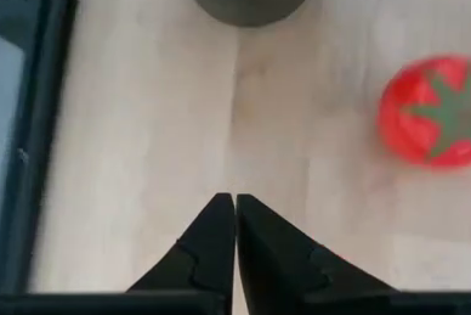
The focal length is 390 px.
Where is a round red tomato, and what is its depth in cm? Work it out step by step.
Location: (444, 107)
Edges: (444, 56), (444, 166)
Size in pixels = 166 - 56 = 110 px
Actual size ~ 4.9 cm
Distance = focal length * actual size / size in pixels = 390 * 4.9 / 110 = 17.4 cm
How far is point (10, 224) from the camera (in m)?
0.240
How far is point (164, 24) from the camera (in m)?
0.248
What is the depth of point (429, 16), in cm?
21.7
